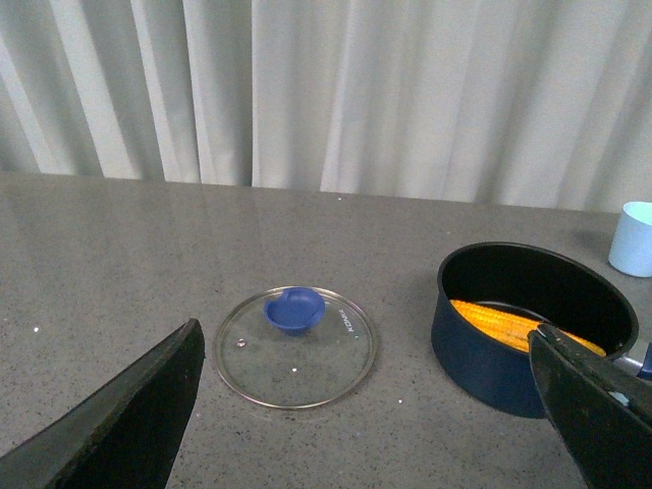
1. If a scanner read this picture from top to bottom, which of the lid or the cup would get scanned last?
The lid
2. Splitting the image with a vertical line between the lid and the cup, is the lid in the left or right part?
Left
3. Which way should the camera turn, left or right, for the corn to still be visible after whatever is at the centre of the current view has left the frame?
Right
4. Suppose the lid stays put and the corn gets nudged toward it. Seen from the camera, does the corn slide right or left?
Left
